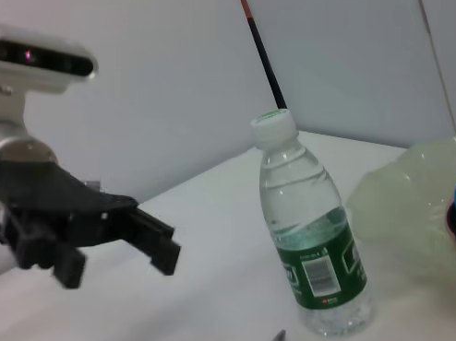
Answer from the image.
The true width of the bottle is 5.7 cm.
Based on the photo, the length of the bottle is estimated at 17.9 cm.
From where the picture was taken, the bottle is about 39.9 cm away.
